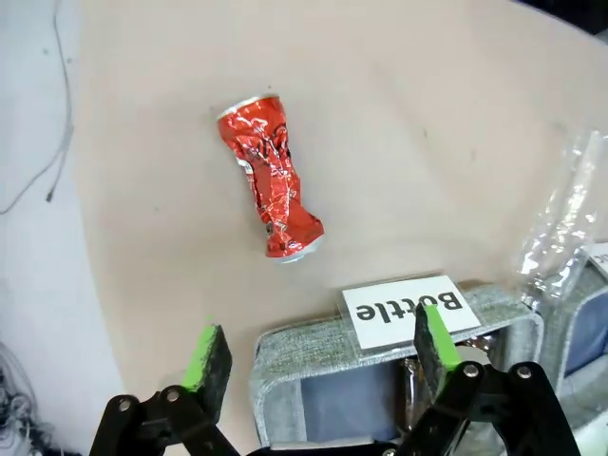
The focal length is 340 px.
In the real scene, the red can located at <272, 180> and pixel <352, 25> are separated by 6.3 inches, point to point.
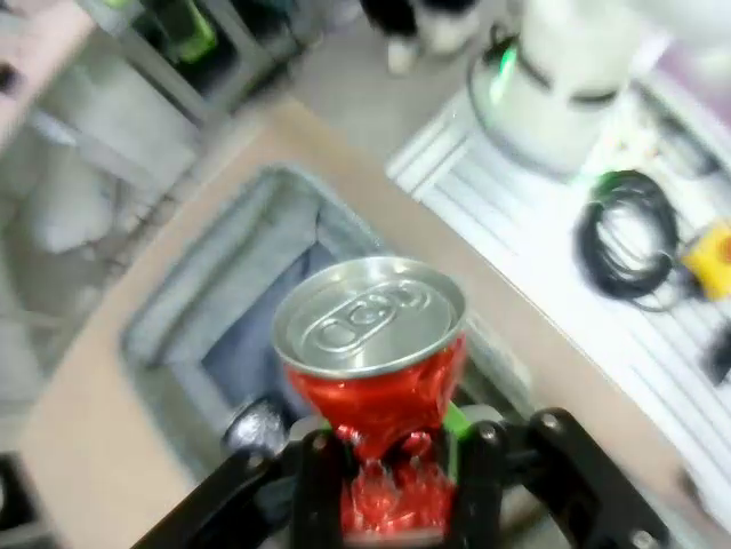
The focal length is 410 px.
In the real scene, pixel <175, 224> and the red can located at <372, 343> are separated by 14.9 inches, point to point.
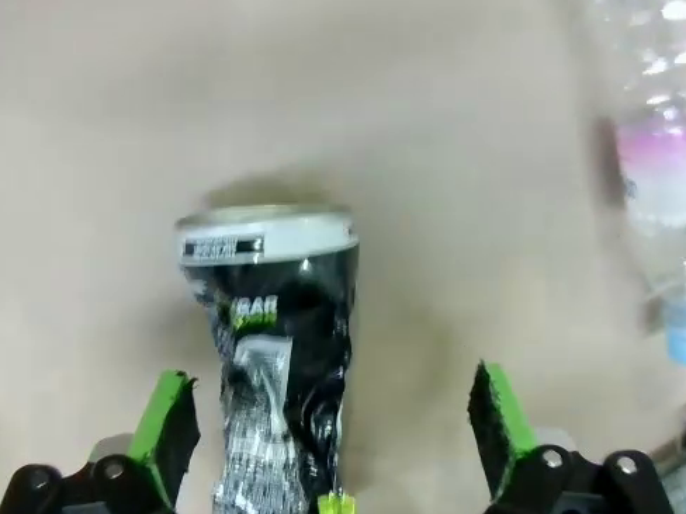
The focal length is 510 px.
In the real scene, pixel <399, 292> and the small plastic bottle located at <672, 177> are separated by 4.2 inches, point to point.
